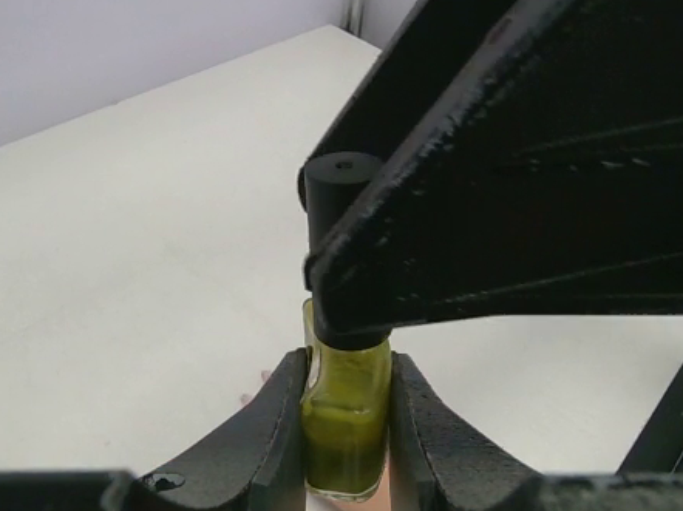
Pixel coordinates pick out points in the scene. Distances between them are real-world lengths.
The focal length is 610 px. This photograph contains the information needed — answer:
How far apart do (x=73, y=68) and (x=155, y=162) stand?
0.149 metres

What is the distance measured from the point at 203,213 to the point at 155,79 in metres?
0.264

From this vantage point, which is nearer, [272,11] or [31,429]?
[31,429]

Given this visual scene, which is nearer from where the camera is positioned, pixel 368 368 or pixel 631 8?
pixel 631 8

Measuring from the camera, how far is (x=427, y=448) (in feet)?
0.284

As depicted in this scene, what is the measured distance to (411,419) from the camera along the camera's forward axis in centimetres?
10.0

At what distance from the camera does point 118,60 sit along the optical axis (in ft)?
2.484

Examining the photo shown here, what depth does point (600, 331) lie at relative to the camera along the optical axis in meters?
0.585

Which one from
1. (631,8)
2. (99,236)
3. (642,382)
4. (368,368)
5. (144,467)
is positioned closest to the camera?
(631,8)

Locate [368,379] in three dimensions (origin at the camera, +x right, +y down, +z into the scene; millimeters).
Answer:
(5, 24, 115)

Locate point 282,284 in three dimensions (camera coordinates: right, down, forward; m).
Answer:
(-0.057, 0.029, 0.588)

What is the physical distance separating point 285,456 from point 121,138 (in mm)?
705

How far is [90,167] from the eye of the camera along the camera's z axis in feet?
2.252

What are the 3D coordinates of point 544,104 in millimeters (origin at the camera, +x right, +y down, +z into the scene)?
(26, -19, 79)

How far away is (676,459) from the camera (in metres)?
0.493

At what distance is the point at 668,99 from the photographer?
3.14 inches

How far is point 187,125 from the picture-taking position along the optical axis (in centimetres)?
76.2

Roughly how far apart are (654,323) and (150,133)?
0.604 meters

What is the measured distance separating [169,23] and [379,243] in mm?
787

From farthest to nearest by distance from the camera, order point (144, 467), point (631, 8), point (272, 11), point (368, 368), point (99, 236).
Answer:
point (272, 11) → point (99, 236) → point (144, 467) → point (368, 368) → point (631, 8)

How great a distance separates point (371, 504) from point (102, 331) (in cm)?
27.9

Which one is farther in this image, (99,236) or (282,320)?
(99,236)

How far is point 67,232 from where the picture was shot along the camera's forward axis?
61.1 cm
